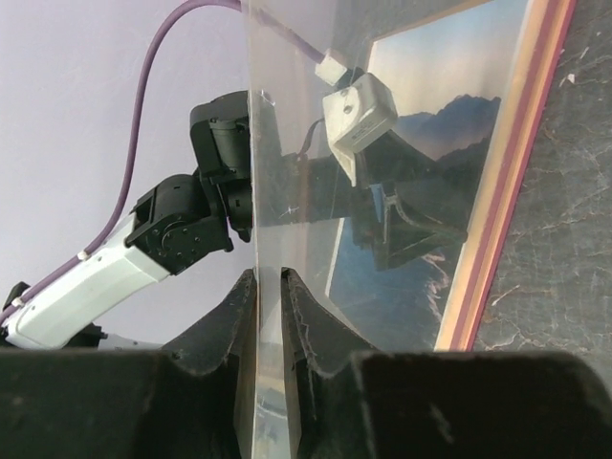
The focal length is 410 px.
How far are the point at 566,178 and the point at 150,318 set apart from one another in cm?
75.3

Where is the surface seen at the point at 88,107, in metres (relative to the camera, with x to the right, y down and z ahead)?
(-0.402, -0.226, 0.733)

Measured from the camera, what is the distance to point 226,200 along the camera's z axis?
0.361 meters

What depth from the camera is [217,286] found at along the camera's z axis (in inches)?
33.91

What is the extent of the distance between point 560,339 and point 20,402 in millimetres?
349

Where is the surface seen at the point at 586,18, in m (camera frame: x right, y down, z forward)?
(0.200, -0.151, 0.311)

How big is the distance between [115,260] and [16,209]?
20.09 inches

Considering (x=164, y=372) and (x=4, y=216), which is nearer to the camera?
(x=164, y=372)

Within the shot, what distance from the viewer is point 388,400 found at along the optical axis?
0.032 m

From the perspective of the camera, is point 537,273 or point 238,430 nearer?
point 238,430

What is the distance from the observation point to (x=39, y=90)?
0.703 meters

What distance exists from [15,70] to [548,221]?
0.829 meters

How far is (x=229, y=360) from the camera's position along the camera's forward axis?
0.070 metres

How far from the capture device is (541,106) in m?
0.337

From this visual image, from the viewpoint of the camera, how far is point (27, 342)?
398 millimetres

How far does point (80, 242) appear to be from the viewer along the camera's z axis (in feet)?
2.498

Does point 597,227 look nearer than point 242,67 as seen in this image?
Yes
